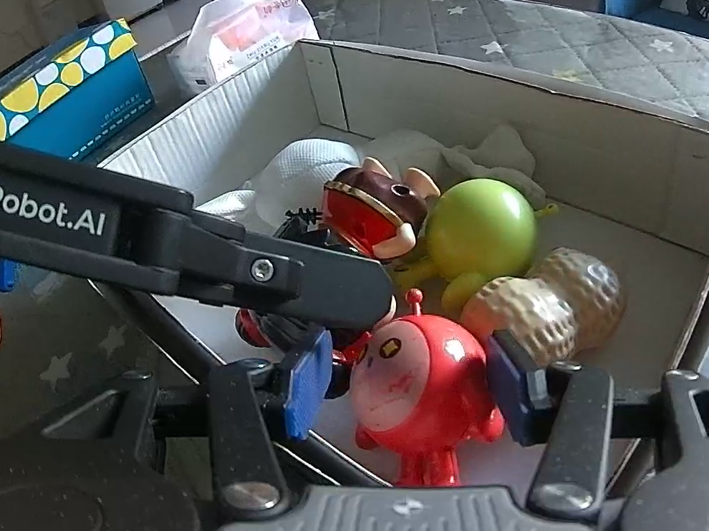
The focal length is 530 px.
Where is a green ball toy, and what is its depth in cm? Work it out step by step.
Position in the image: (483, 229)
Edges: (441, 305), (509, 186)
Size in the image = sqrt((509 - 441)^2 + (305 - 186)^2) = 137 px
Real size ≈ 5.7 cm
Distance from the camera = focal length * real size / size in the image = 530 * 5.7 / 137 = 22.1 cm
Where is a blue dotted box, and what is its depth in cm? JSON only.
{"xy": [56, 95], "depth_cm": 39.2}
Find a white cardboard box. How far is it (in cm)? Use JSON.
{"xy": [636, 139], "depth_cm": 22.9}
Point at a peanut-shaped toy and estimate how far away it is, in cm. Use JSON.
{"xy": [551, 300], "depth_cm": 18.7}
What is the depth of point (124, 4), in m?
3.530
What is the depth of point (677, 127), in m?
0.210
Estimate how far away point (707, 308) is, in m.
0.139
